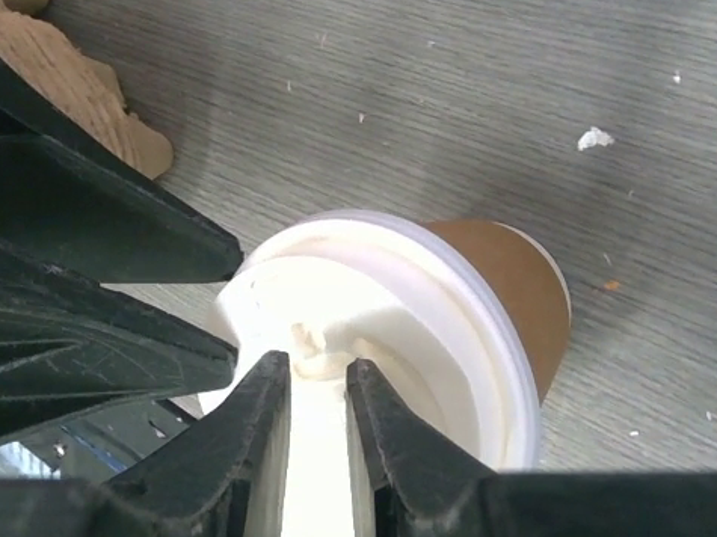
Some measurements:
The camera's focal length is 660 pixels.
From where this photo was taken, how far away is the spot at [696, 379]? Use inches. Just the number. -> 8.0
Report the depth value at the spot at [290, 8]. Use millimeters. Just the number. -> 249
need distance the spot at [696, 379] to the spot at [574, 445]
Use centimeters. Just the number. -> 4.7
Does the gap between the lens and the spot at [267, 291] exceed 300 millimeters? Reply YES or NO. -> NO
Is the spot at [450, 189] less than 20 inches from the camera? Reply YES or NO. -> YES
